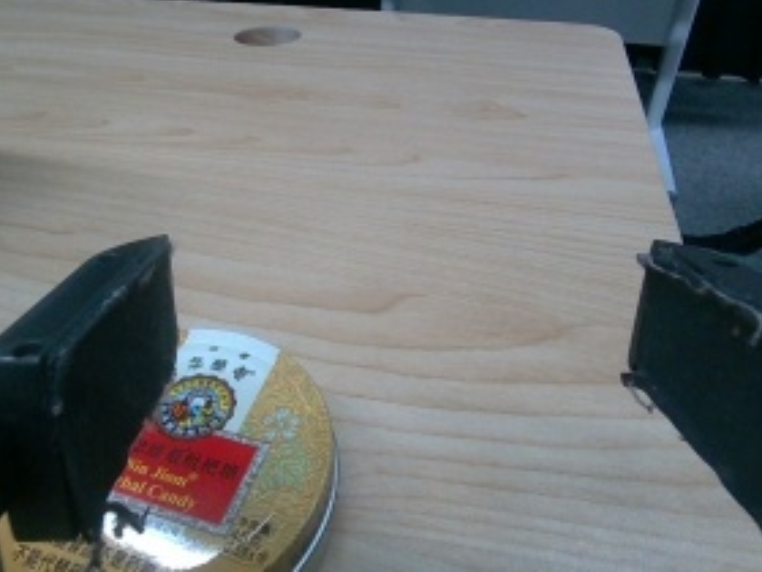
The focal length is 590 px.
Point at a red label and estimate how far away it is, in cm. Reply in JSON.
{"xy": [183, 475], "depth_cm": 11.7}
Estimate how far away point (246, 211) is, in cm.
23.9
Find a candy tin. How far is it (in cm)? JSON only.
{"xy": [219, 507], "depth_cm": 11.1}
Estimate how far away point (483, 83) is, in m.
0.34
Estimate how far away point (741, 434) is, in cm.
7.2
